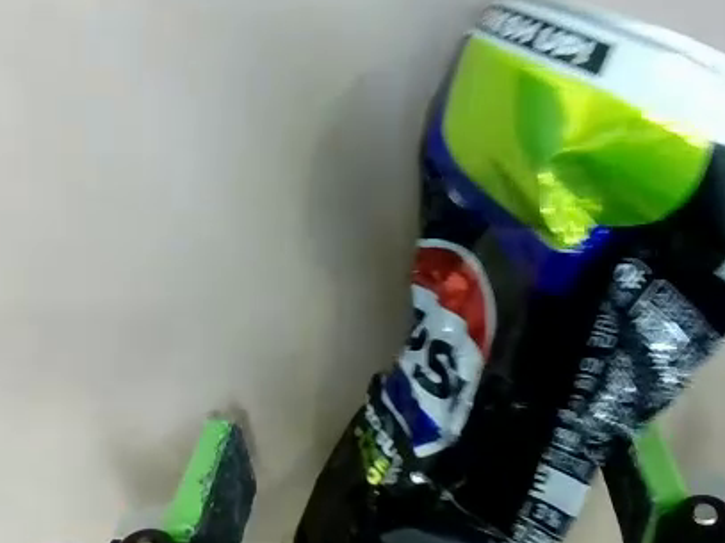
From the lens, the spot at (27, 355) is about 15 cm away.
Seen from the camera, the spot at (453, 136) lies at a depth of 9 cm.
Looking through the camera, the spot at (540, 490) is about 10 cm away.
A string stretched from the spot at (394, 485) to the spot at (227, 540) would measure 4 cm.
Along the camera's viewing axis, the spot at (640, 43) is 7 cm out.
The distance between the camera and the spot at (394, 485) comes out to 12 cm.
